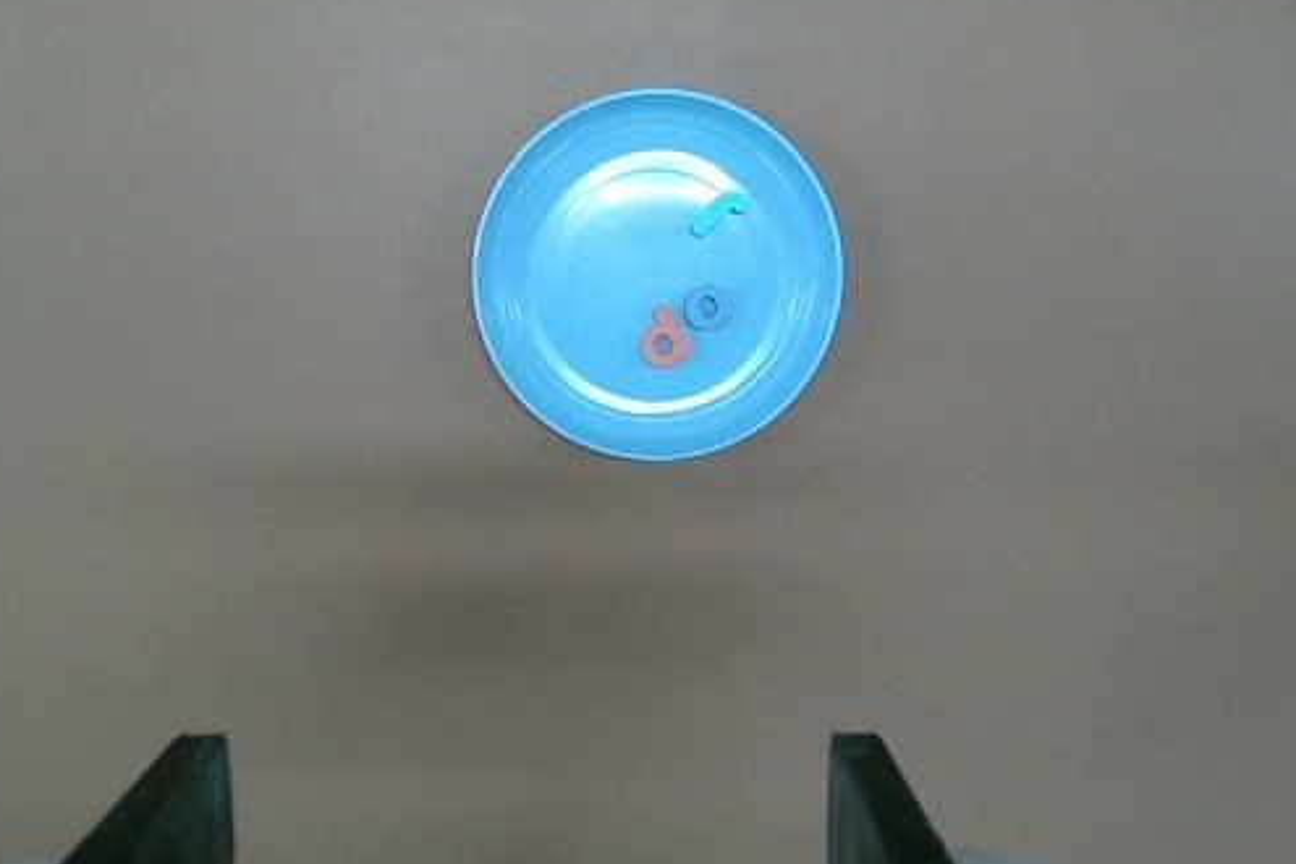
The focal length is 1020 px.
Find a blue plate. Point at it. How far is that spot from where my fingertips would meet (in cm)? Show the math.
Where the fingertips would meet: at (533, 756), depth ≈ 16.4 cm
Blue plate: at (655, 250), depth ≈ 55.9 cm
Ahead = object depth − fingertip depth = 55.9 − 16.4 = 39.5 cm
Right of the fingertips ≈ 4.3 cm
Down from the fingertips ≈ -13.0 cm
Straight-line distance = √(ahead² + right² + down²) = √(39.5² + 4.3² + (-13.0)²) = 41.8 cm
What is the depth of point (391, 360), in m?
0.567
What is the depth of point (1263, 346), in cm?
58.4
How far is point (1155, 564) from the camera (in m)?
0.598
